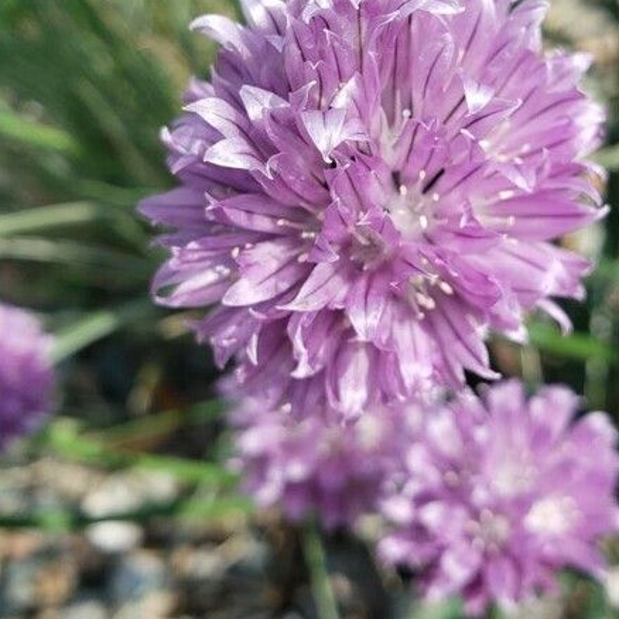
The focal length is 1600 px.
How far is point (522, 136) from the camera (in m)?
0.158
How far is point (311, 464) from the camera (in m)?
0.207
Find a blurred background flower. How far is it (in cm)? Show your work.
Location: (506, 496)
Endpoints: (385, 558), (616, 434)
Apparent size = √((616 − 385)² + (558 − 434)²) = 262 px
Physical size ≈ 3.1 cm
Distance = focal length × physical size ÷ apparent size = 1600 × 3.1 ÷ 262 = 18.9 cm
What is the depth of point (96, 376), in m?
0.272
